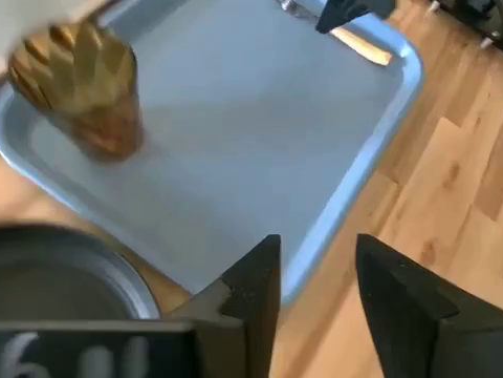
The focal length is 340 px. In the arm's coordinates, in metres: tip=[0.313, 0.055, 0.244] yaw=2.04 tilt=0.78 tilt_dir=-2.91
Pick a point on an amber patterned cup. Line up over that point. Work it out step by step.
Amber patterned cup: at (71, 62)
Where the gripper would land: (244, 309)
Gap right in the picture ≈ -0.164 m
Gap up in the picture ≈ 0.184 m
Picture right, in the arm's axes = (cos(yaw), sin(yaw)) = (cos(2.04), sin(2.04)) = (-0.452, 0.892)
Picture up, in the arm's axes = (-sin(yaw), cos(yaw)) = (-0.892, -0.452)
Move = gap right × picture right + gap up × picture up = -0.164 × (-0.452, 0.892) + 0.184 × (-0.892, -0.452) = (-0.090, -0.229) m
Goal = tip + move = (0.313, 0.055) + (-0.090, -0.229) = (0.223, -0.174) m
Distance to move = √((-0.090)² + (-0.229)²) = 0.246 m
Lined up already (within 0.02 m)? 0.246 ≥ 0.02, so no
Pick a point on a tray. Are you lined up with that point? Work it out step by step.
Tray: at (274, 110)
Where the gripper would land: (244, 309)
Gap right in the picture ≈ 0.024 m
Gap up in the picture ≈ 0.235 m
Picture right, in the arm's axes = (cos(yaw), sin(yaw)) = (cos(2.04), sin(2.04)) = (-0.452, 0.892)
Picture up, in the arm's axes = (-sin(yaw), cos(yaw)) = (-0.892, -0.452)
Move = gap right × picture right + gap up × picture up = 0.024 × (-0.452, 0.892) + 0.235 × (-0.892, -0.452) = (-0.220, -0.085) m
Goal = tip + move = (0.313, 0.055) + (-0.220, -0.085) = (0.093, -0.030) m
Distance to move = √((-0.220)² + (-0.085)²) = 0.236 m
Lined up (within 0.02 m)? 0.236 ≥ 0.02, so no
